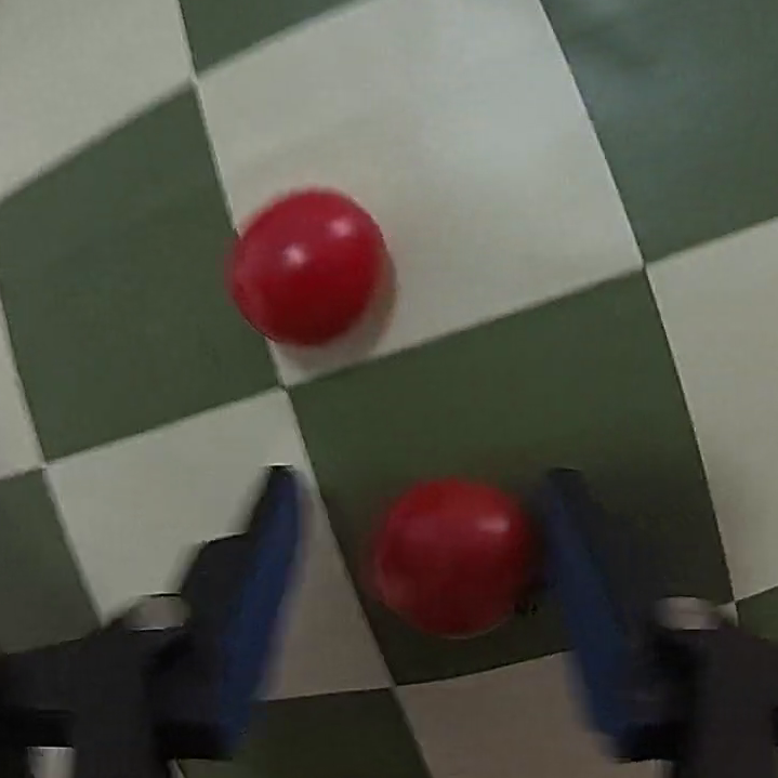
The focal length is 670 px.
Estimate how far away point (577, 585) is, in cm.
9.3
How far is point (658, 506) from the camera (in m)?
0.129
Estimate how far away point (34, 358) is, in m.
0.164
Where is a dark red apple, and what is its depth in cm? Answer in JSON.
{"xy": [456, 549], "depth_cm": 11.8}
